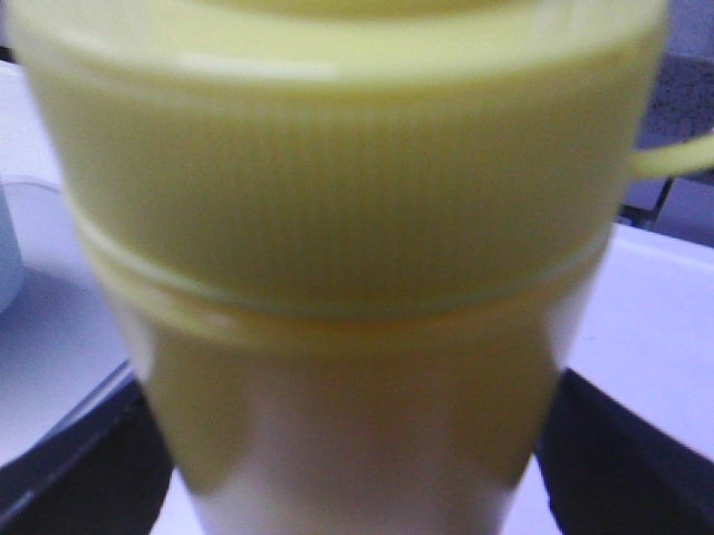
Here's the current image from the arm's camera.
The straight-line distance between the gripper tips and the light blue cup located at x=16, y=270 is 0.146 metres.
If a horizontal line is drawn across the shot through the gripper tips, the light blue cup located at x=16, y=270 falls above it.
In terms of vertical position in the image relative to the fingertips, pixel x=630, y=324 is further up.
